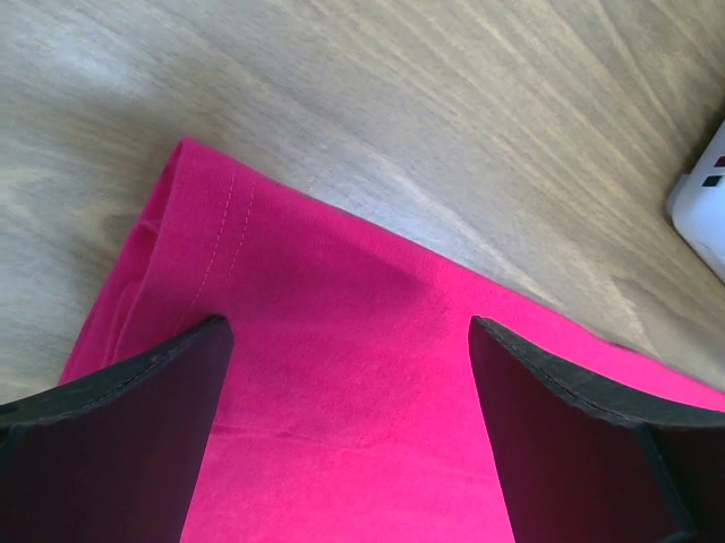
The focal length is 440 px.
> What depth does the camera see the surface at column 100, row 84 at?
12.0 centimetres, roughly.
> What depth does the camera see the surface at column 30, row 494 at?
6.3 centimetres, roughly.
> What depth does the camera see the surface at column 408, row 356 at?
19.6 centimetres, roughly.
